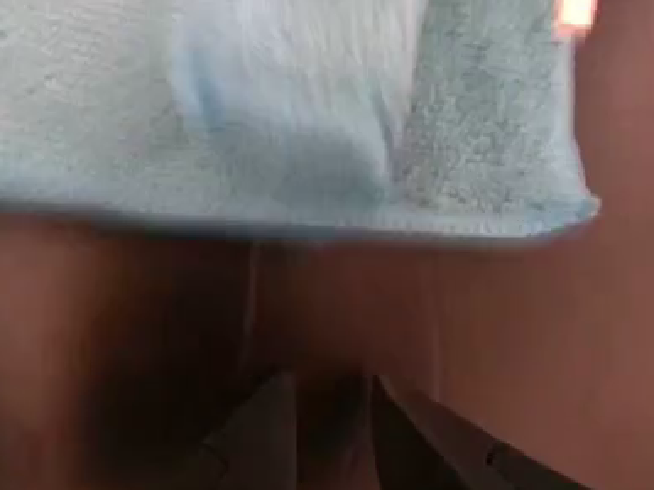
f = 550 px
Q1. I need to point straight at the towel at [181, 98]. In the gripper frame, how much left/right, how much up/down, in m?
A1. 0.03 meters to the left and 0.06 meters up

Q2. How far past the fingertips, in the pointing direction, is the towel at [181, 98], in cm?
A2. around 1 centimeter

